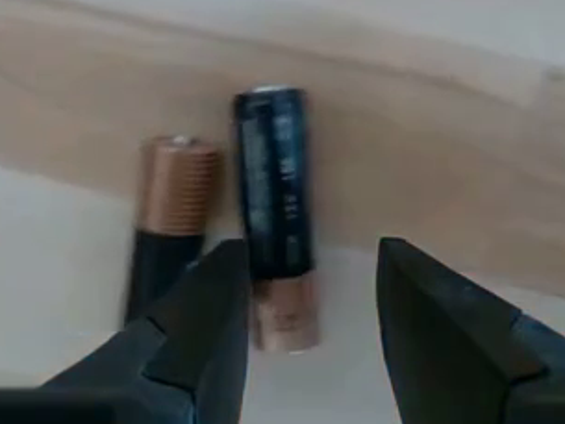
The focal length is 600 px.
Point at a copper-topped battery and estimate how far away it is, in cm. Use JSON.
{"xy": [178, 160], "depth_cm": 10.9}
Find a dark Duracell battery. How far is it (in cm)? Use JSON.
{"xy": [269, 108], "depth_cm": 10.8}
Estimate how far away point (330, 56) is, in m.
0.11
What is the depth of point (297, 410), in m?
0.12
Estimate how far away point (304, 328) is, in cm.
11.5
